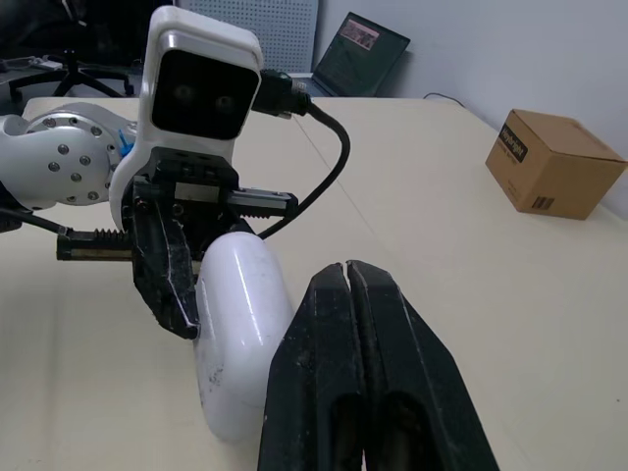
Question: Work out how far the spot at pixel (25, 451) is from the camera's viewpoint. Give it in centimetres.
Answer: I'd say 22.4 centimetres.

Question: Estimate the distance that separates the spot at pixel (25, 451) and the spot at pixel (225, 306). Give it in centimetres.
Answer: roughly 22.3 centimetres

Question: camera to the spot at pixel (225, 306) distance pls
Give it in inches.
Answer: 3.8 inches or so.

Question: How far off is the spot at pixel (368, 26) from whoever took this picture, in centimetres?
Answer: 110.2 centimetres from the camera.

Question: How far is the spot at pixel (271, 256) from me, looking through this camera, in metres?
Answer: Maybe 0.127 metres.

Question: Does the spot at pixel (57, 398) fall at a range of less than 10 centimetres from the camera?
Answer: no

